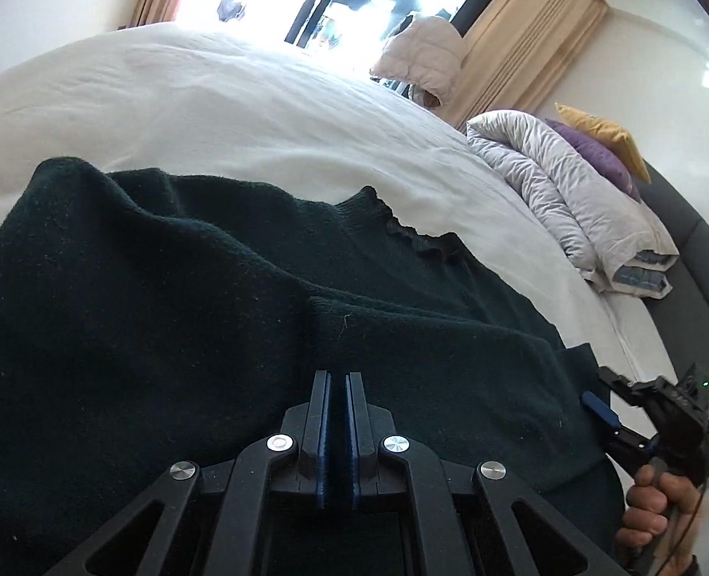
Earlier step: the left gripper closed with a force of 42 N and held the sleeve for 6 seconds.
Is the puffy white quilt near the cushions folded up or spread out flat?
It is folded up.

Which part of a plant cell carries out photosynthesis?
The chloroplast

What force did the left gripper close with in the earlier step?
It closed with a force of 42 N.

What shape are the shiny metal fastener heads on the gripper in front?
They are round.

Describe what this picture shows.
A gripper points at a dark garment lying on a white bed, with a hand holding another gripper at the right and bedding and cushions in the background.

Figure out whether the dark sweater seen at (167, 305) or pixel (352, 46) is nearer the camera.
The dark sweater seen at (167, 305) is closer to the camera.

